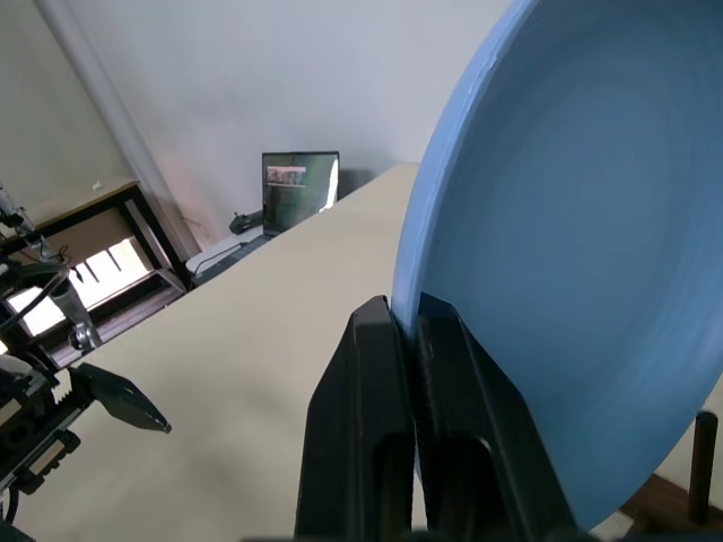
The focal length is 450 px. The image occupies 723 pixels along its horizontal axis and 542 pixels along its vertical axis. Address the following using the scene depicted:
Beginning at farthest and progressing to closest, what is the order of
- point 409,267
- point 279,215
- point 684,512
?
1. point 279,215
2. point 684,512
3. point 409,267

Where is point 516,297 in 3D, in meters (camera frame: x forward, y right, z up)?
(0.130, 0.047, -0.008)

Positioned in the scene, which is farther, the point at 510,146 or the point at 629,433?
the point at 629,433

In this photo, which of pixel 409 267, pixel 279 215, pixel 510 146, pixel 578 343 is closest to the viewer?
pixel 409 267

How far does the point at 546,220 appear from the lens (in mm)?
128

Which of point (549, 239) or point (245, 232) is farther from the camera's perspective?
point (245, 232)

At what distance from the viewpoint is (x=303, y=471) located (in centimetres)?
6.2

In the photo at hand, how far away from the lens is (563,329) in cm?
15.5

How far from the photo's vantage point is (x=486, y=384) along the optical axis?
6.8 centimetres

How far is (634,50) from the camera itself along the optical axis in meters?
0.12

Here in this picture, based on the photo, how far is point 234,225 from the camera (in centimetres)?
129.1

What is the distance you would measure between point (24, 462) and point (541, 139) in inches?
11.20

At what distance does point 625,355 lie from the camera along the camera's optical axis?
0.582ft

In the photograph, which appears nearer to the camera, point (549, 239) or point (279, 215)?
point (549, 239)

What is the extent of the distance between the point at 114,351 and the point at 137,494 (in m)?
0.28

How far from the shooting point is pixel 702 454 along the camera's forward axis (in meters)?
0.20

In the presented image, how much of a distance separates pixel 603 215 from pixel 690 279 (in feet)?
0.21

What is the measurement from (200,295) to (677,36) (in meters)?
0.65

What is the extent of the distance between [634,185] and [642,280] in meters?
0.04

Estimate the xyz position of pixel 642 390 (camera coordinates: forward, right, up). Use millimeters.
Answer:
(175, 114, -47)

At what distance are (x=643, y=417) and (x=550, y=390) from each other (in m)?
0.04

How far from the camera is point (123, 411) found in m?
0.25

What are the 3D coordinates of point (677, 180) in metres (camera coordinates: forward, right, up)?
(0.160, 0.117, 0.033)
